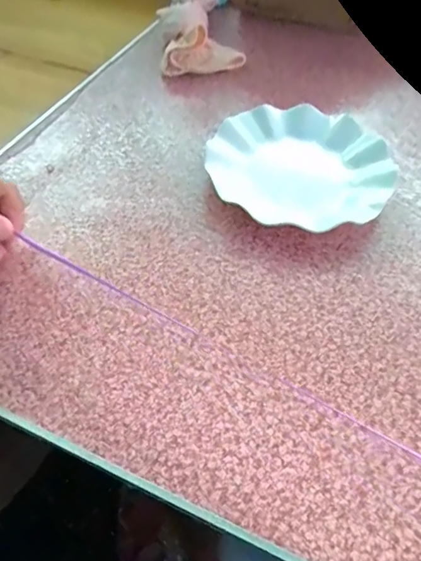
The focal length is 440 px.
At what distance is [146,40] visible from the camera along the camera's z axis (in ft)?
1.911

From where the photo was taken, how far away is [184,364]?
32.4cm

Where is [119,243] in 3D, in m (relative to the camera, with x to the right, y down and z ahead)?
(-0.082, -0.033, 0.393)

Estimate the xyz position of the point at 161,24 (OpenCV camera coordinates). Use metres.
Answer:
(-0.065, -0.340, 0.581)

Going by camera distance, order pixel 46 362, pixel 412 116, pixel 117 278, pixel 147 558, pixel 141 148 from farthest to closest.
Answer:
pixel 147 558 → pixel 412 116 → pixel 141 148 → pixel 117 278 → pixel 46 362

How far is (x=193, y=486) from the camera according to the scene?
0.897ft

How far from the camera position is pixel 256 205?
0.400 m

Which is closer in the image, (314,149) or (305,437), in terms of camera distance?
(305,437)

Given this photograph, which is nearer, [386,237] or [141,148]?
[386,237]

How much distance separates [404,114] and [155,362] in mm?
426

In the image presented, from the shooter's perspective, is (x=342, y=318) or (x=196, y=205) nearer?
(x=342, y=318)

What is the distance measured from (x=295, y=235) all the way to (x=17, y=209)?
0.772 feet

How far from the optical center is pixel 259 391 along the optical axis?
31.2 centimetres

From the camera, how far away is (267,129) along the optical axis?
46.6cm

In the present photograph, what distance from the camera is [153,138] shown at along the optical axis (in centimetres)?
48.0

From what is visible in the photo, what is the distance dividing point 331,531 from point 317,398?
0.270 ft

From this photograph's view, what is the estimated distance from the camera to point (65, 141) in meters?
0.476

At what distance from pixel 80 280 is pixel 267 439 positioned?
0.646 feet

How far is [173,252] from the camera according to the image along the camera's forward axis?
388 millimetres

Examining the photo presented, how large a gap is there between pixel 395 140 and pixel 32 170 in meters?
0.393

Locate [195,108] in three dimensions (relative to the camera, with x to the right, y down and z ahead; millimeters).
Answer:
(-17, -203, 513)

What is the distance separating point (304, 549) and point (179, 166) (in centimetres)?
35.1

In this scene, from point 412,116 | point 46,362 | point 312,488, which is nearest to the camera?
point 312,488
